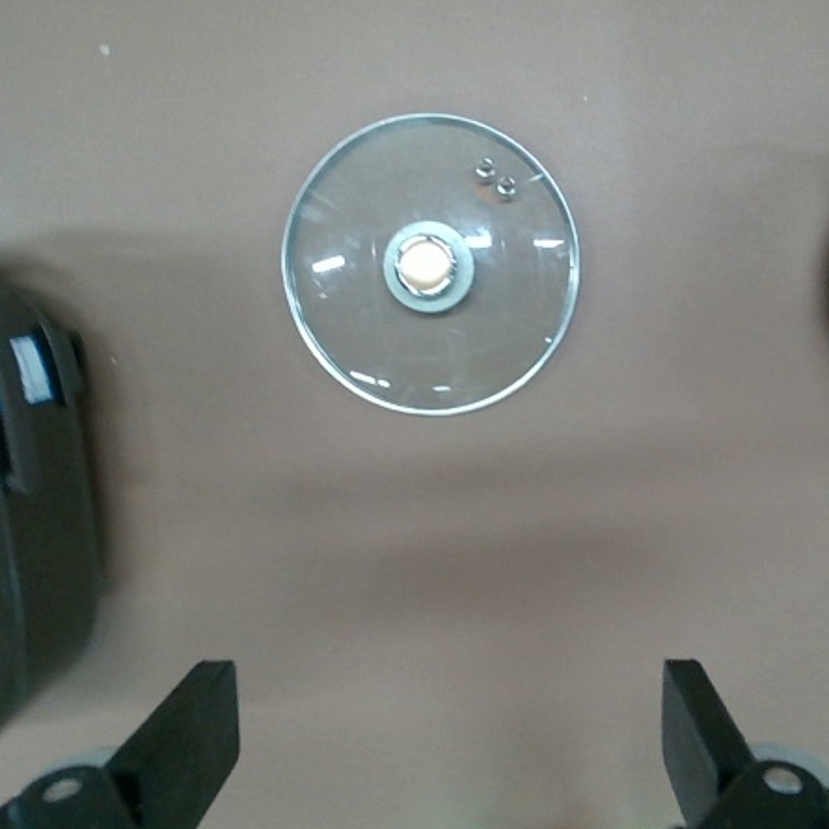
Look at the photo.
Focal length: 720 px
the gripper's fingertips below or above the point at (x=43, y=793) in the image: above
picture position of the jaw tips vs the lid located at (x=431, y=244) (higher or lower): lower
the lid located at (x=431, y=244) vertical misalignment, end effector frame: 14.7 centimeters up
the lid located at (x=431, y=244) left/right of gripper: left
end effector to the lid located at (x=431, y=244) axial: 38.9 centimeters
